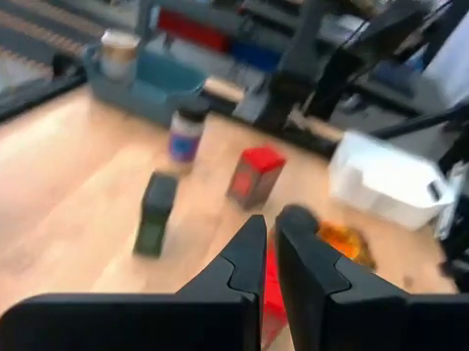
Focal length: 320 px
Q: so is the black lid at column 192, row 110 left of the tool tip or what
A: Yes.
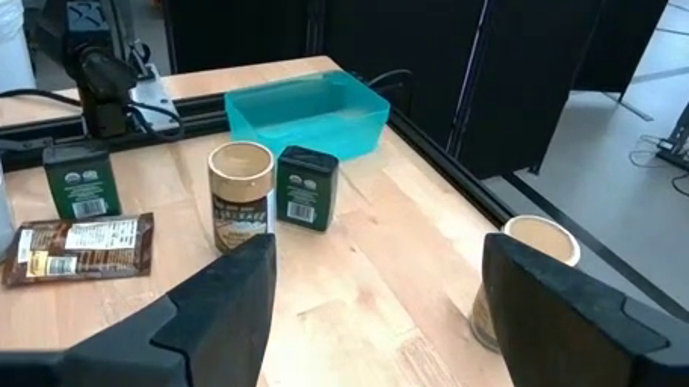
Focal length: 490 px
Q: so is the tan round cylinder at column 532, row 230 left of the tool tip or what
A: No.
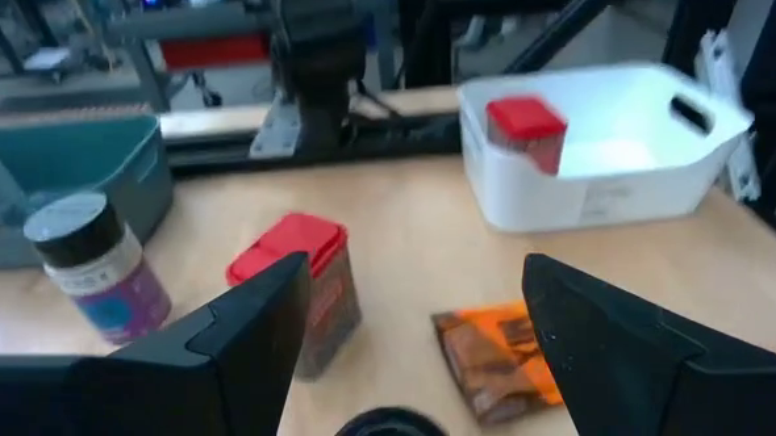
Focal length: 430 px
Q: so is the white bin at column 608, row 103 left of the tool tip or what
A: No.
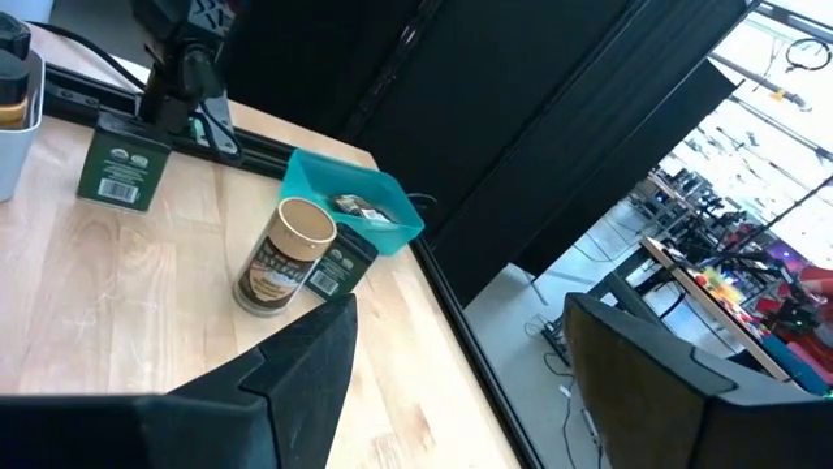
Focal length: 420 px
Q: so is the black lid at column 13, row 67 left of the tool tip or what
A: Yes.
